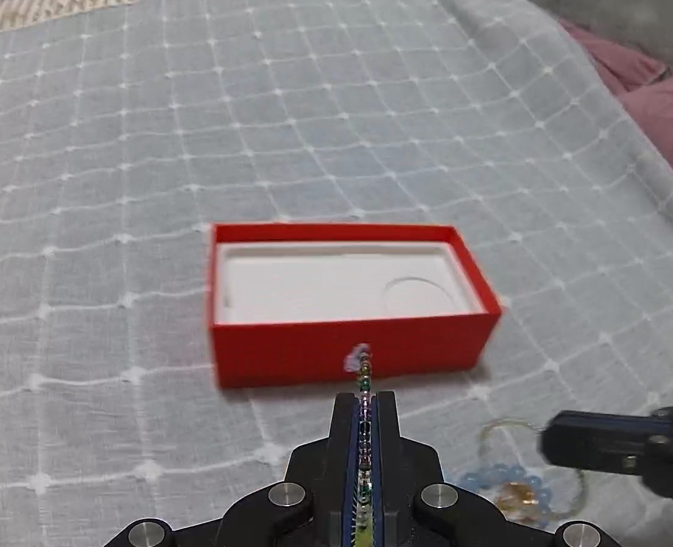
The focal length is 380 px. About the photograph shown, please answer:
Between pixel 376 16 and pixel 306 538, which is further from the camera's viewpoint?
pixel 376 16

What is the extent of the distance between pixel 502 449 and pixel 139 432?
0.738 ft

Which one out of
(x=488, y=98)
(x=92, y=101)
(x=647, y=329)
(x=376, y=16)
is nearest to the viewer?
(x=647, y=329)

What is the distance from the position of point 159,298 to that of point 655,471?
1.045 ft

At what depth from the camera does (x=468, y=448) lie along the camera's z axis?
0.255 m

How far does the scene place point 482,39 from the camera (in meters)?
0.664

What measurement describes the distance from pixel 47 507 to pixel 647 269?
0.572m

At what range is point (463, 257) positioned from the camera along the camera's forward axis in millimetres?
313

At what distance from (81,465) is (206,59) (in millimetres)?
590

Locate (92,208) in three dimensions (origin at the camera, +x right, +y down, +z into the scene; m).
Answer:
(-0.242, -0.065, 0.390)

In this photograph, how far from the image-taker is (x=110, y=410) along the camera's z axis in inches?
9.59

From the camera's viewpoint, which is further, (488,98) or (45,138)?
(488,98)

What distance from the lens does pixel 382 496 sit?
7.7 centimetres

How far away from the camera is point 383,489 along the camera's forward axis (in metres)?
0.078

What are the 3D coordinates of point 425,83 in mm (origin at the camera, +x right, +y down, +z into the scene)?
(135, -299, 646)

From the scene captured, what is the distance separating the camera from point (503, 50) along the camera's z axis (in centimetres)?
64.1

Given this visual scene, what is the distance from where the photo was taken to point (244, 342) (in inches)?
9.52

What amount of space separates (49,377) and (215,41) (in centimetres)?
57.4

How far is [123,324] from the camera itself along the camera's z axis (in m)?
0.294

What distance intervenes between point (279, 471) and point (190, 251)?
0.200 metres

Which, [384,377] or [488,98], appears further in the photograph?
[488,98]

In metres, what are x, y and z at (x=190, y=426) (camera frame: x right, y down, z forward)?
(-0.088, 0.090, 0.246)

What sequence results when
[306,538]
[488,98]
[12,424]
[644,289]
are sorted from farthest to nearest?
[488,98] > [644,289] > [12,424] > [306,538]
